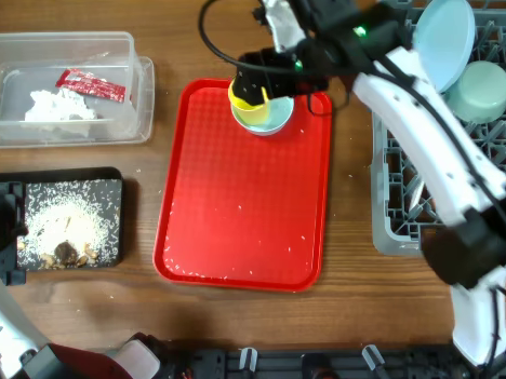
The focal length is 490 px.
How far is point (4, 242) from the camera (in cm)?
62.8
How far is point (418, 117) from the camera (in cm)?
47.7
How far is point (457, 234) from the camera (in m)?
0.452
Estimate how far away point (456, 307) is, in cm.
62.7
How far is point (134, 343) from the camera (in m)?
0.668
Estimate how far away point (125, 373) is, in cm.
48.6
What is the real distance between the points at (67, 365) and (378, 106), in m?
0.365
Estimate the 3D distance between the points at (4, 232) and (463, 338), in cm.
61.2
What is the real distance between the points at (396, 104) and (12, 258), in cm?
52.7
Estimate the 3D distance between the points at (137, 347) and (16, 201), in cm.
25.3
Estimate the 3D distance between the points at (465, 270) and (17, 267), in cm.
55.6
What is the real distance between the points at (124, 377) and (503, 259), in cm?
40.3
